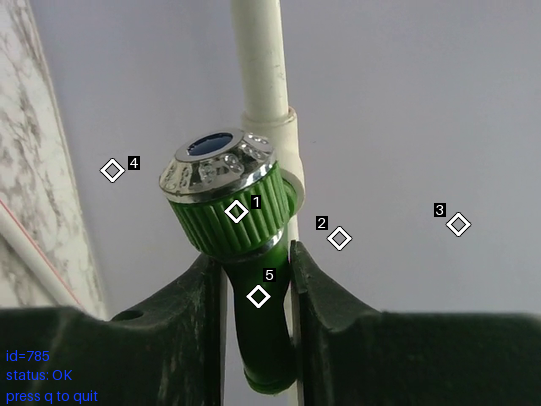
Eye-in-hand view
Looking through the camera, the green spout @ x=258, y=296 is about 115 mm away.
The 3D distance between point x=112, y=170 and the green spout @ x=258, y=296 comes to 654 mm.
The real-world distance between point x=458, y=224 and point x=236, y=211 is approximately 736 mm.
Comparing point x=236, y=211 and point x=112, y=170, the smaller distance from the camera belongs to point x=236, y=211.
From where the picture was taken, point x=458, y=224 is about 707 mm away.
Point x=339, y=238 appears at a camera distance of 705 mm.
